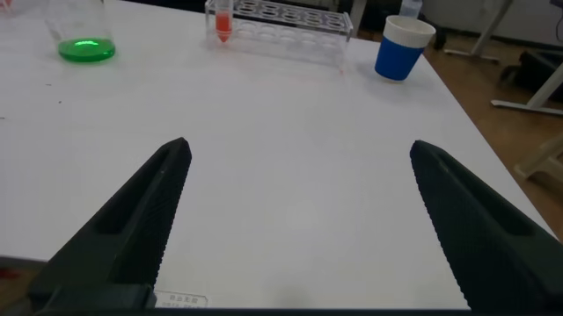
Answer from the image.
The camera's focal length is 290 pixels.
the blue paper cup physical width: 6.6 cm
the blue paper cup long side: 10.1 cm
